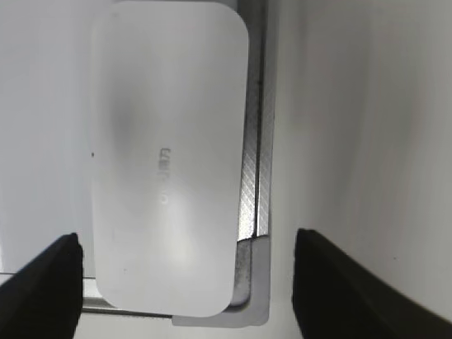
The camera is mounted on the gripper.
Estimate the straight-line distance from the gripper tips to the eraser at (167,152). 57 millimeters
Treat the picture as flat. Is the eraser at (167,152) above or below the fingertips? above
